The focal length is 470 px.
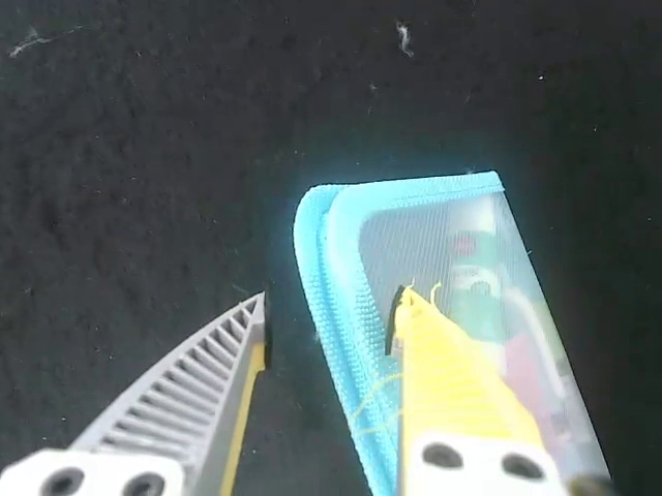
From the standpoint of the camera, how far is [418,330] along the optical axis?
120mm

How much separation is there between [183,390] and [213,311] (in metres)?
0.133

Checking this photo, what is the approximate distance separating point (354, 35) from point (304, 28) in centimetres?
2.7

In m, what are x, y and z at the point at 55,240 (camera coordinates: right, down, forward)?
(-0.138, -0.001, 0.247)

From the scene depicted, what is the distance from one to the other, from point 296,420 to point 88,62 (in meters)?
0.219

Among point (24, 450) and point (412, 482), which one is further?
point (24, 450)

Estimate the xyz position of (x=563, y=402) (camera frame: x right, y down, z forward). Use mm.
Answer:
(96, 64, 187)

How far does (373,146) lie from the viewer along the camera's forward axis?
23.1cm

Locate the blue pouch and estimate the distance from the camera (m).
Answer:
(455, 233), 0.189 m

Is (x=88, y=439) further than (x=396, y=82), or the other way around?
(x=396, y=82)

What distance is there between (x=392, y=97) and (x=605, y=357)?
15.5cm

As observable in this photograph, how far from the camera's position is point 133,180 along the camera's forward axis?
0.245m

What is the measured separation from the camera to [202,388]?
9.7cm

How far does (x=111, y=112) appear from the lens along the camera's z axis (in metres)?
0.255

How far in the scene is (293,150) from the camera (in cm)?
23.6

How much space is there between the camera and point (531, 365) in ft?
0.622

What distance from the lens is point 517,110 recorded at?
9.09 inches
